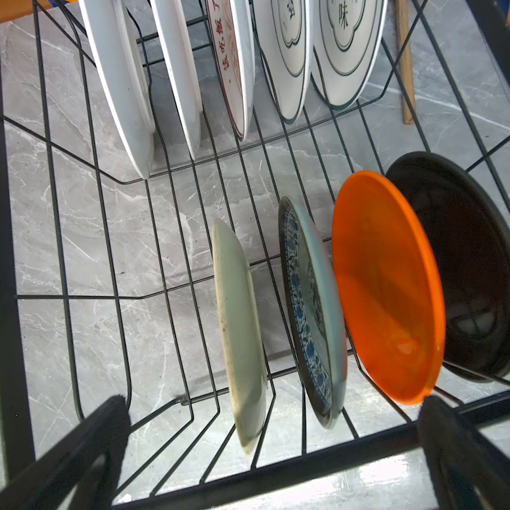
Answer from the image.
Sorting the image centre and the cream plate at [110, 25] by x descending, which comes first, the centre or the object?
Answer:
The centre.
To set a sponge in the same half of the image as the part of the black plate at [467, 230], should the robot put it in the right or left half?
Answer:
Right.
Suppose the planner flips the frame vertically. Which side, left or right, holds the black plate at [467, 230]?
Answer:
Right.
